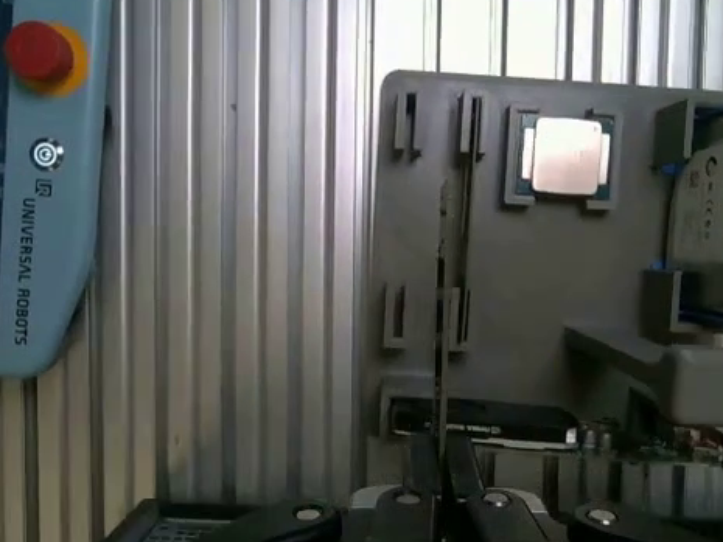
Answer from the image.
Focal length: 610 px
The straight-line distance between the fixture seen at (509, 292) and pixel (694, 278) is 99 mm.
The camera is separated from pixel (20, 458) by 374 mm.
In camera coordinates, the processor chip seen at (566, 156) has a depth of 341 mm.
Measured point to point, the processor chip seen at (566, 156) and pixel (504, 373) are 131 mm apart.
